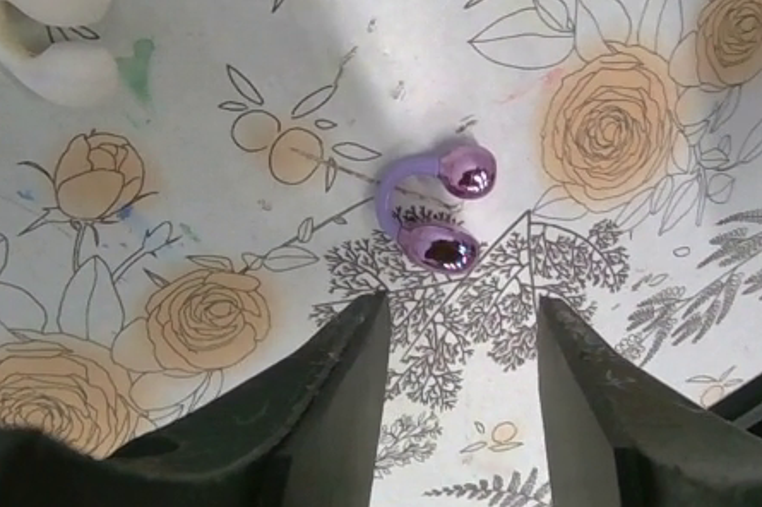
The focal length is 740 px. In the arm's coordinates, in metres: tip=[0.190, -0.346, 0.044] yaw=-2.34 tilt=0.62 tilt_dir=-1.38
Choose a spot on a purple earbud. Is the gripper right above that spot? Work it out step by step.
Purple earbud: pixel (439, 247)
Spot straight below the gripper: (424, 268)
Offset right in the picture ≈ 0.004 m
Offset up in the picture ≈ 0.005 m
Picture right, in the arm's axes = (cos(yaw), sin(yaw)) = (cos(-2.34), sin(-2.34)) = (-0.696, -0.718)
Picture up, in the arm's axes = (-sin(yaw), cos(yaw)) = (0.718, -0.696)
Move = offset right * picture right + offset up * picture up = 0.004 * (-0.696, -0.718) + 0.005 * (0.718, -0.696) = (0.001, -0.006) m
Goal = tip + move = (0.190, -0.346) + (0.001, -0.006) = (0.191, -0.352) m
Distance to move = sqrt(0.001^2 + (-0.006)^2) = 0.006 m
Lined up (within 0.02 m)? 0.006 < 0.02, so yes
